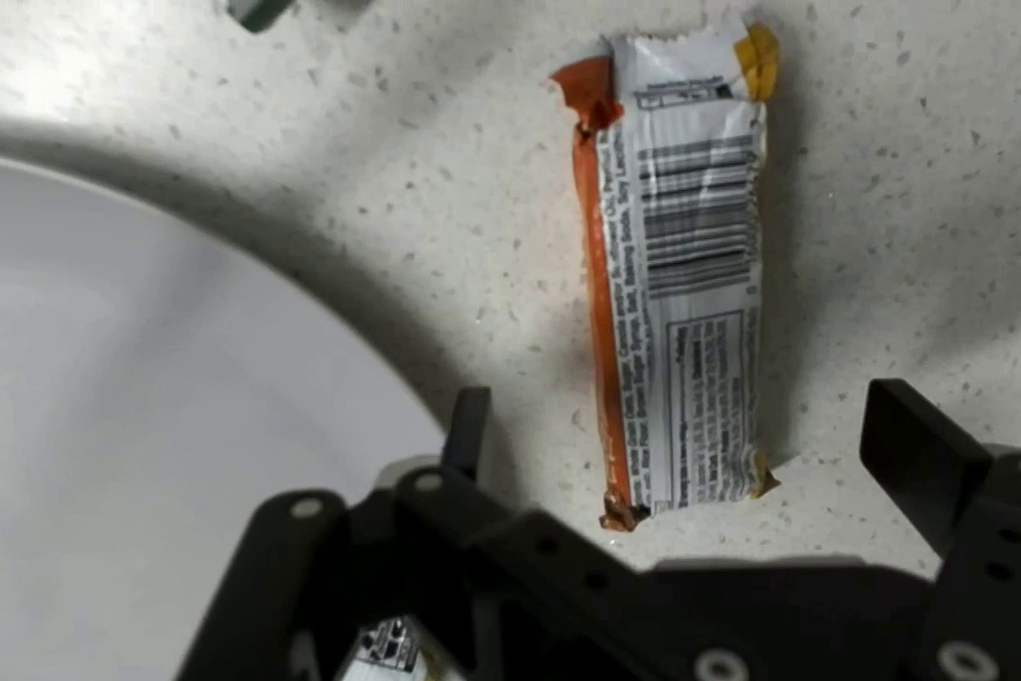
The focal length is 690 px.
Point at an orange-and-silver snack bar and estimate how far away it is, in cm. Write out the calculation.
Position in the image: (680, 284)
Edges: (662, 39), (712, 502)
Span in pixels = sqrt((712 - 662)**2 + (502 - 39)**2) = 466 px
Actual span ~ 10.9 cm
Depth = focal length * actual span / span in pixels = 690 * 10.9 / 466 = 16.1 cm
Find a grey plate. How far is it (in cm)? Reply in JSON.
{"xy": [174, 406], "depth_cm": 17.8}
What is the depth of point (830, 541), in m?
0.213
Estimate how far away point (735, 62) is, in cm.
14.0
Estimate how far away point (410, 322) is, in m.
0.177
